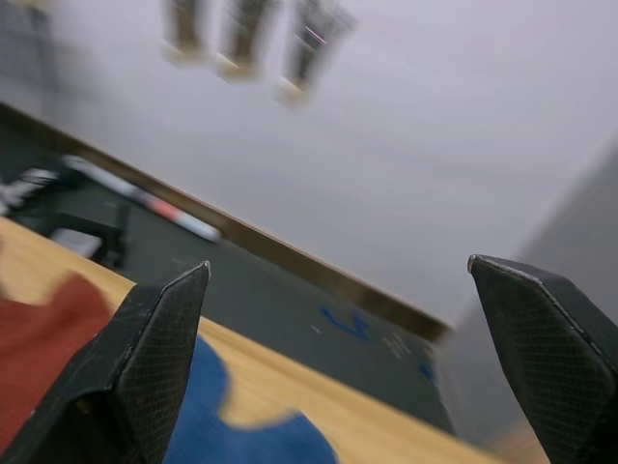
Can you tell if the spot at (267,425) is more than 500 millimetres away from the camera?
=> no
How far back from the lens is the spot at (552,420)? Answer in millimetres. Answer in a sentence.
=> The range from the camera to the spot at (552,420) is 70 millimetres.
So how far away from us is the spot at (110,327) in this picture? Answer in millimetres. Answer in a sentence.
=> The distance from the camera to the spot at (110,327) is 66 millimetres.
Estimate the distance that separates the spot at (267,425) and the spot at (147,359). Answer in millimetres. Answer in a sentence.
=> The distance separating the spot at (267,425) and the spot at (147,359) is roughly 223 millimetres.
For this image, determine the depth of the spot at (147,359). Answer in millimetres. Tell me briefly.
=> The depth at the spot at (147,359) is 66 millimetres.
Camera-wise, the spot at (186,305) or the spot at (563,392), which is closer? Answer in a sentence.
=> Of the spot at (186,305) and the spot at (563,392), the one in front from the camera's view is the spot at (563,392).
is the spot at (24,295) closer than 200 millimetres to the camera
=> no
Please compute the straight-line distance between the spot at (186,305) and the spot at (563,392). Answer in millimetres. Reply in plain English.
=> Straight-line distance, the spot at (186,305) to the spot at (563,392): 79 millimetres.
